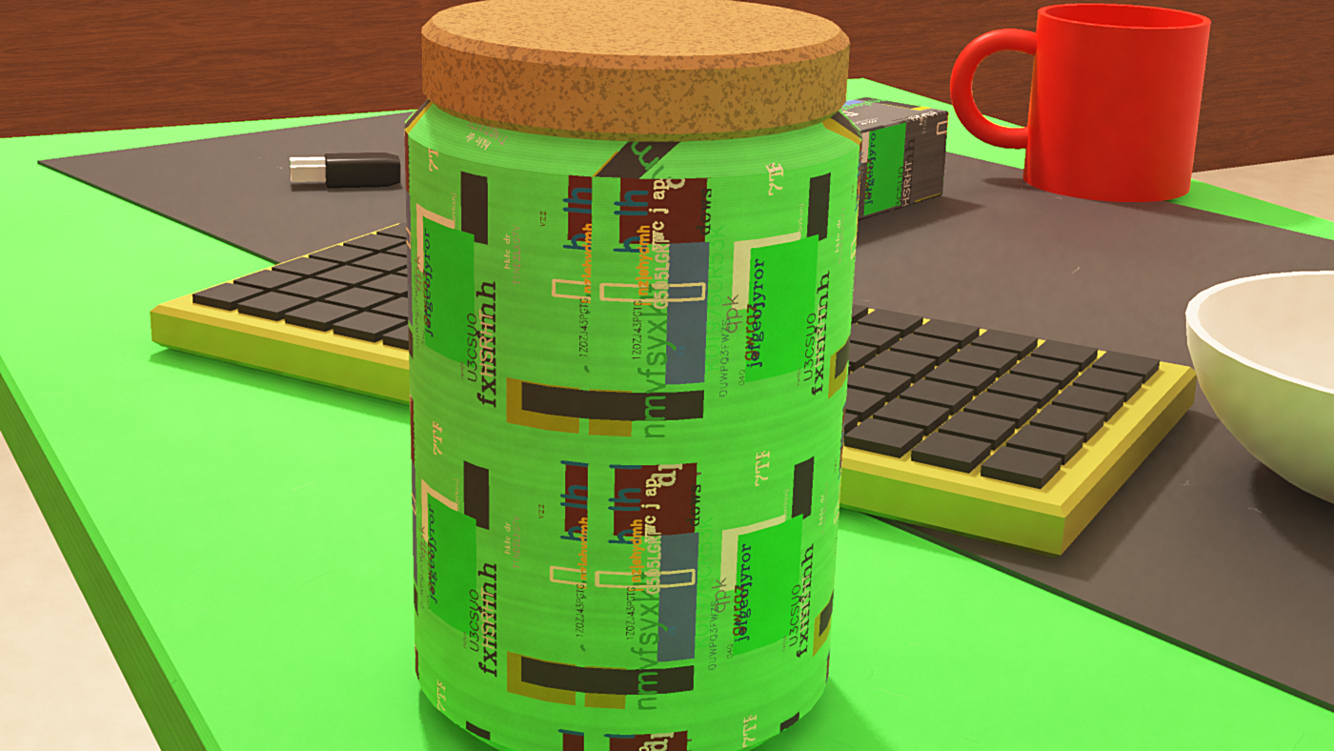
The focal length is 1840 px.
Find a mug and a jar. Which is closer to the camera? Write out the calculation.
Mug: at (1100, 99), depth ≈ 80.3 cm
Jar: at (628, 368), depth ≈ 32.4 cm
Compare the depths: 32.4 < 80.3
Closer to the camera: jar
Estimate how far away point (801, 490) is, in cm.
34.9
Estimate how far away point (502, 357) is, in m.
0.330
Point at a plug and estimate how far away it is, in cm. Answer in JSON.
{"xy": [348, 170], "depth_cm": 79.5}
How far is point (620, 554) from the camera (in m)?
0.336
